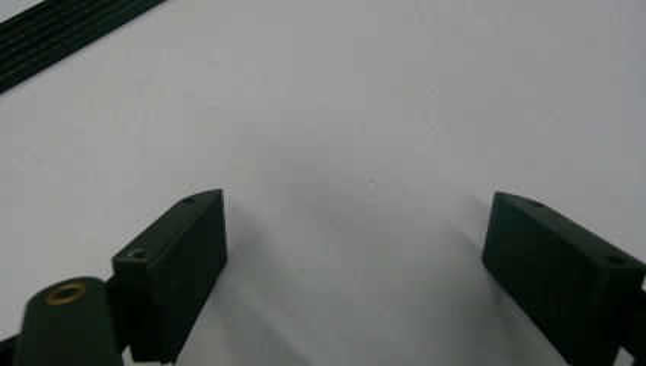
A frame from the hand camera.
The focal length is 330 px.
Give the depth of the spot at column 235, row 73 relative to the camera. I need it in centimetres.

About 14.1cm

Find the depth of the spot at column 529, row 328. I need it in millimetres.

About 92mm

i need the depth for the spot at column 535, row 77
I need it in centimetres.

About 14.2cm

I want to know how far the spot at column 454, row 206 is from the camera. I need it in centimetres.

About 11.4cm

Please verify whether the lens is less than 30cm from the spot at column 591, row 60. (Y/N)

Y

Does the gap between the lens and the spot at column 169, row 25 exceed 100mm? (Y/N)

Y

